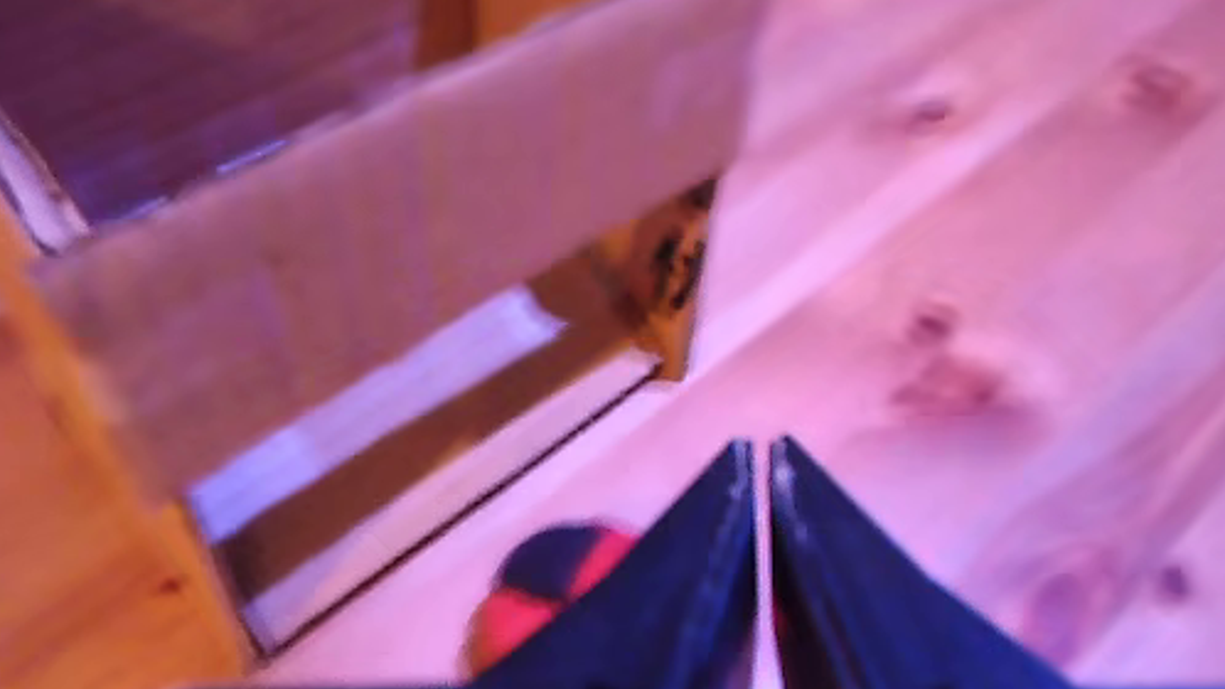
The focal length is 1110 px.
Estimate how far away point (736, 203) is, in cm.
41.4
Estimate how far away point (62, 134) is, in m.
0.273
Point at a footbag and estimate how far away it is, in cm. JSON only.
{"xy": [542, 591], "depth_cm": 28.7}
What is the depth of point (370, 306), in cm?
22.6
